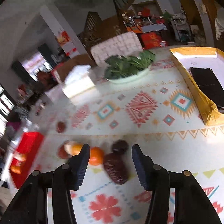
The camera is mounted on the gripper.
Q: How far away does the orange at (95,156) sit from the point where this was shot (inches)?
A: 6.2 in.
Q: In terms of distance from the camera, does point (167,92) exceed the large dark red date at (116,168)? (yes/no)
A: yes
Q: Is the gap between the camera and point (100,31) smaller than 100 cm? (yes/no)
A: no
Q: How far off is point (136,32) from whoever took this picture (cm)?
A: Roughly 184.0 cm.
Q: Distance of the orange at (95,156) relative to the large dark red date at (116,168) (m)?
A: Straight line: 0.043 m.
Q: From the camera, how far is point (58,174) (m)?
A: That's 0.063 m.
